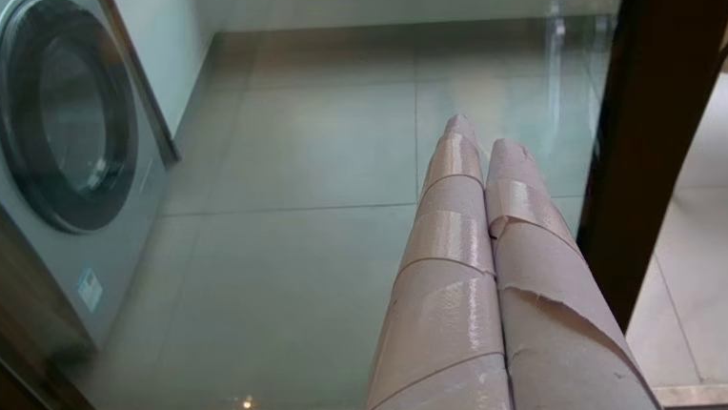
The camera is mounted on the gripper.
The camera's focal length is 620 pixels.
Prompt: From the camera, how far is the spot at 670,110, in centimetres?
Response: About 57.1 cm

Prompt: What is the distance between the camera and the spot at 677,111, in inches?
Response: About 22.5 in

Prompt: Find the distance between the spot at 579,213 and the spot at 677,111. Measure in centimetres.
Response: About 16.8 cm

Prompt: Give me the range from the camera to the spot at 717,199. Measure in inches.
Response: About 61.9 in

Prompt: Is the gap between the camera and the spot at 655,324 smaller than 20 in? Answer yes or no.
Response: No

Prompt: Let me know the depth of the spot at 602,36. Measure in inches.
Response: About 21.4 in

